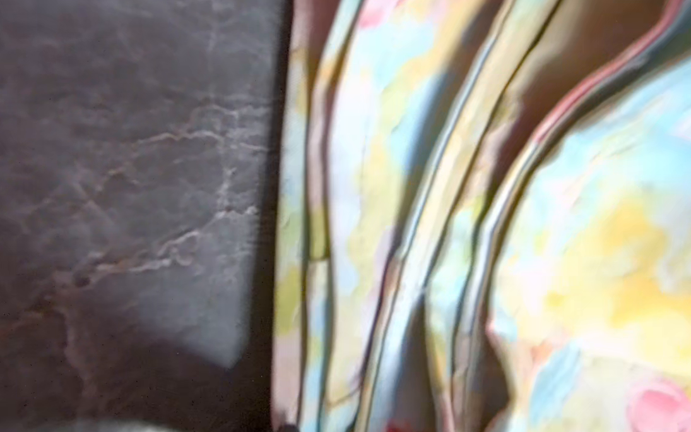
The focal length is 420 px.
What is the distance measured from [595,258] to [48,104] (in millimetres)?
141

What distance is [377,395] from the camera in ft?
0.34

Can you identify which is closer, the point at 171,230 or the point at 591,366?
the point at 171,230

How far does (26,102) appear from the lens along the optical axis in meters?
0.06

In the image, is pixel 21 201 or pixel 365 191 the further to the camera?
pixel 365 191

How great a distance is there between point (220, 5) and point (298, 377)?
75 mm

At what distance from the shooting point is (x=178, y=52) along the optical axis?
0.250 ft

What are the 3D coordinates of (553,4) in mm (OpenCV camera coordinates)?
(45, -44, 104)

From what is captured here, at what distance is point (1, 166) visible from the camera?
5.8 centimetres

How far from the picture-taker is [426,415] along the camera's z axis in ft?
0.36

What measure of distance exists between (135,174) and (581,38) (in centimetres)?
10.1

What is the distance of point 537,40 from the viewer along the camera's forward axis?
0.10 meters

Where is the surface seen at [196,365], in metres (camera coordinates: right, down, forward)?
(-0.031, 0.029, 0.085)

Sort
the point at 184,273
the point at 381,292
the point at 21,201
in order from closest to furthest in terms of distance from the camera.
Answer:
the point at 21,201 < the point at 184,273 < the point at 381,292

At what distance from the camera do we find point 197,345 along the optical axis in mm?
85

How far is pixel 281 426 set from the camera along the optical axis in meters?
0.09

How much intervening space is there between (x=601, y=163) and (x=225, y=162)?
0.307ft

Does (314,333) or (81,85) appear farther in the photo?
(314,333)

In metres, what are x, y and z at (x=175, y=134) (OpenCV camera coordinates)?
(-0.033, -0.015, 0.077)

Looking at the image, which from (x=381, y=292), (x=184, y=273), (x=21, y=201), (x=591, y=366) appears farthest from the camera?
(x=591, y=366)

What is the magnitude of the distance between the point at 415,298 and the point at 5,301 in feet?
0.27

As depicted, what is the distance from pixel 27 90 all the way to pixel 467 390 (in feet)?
0.38

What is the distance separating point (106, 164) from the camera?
0.07m
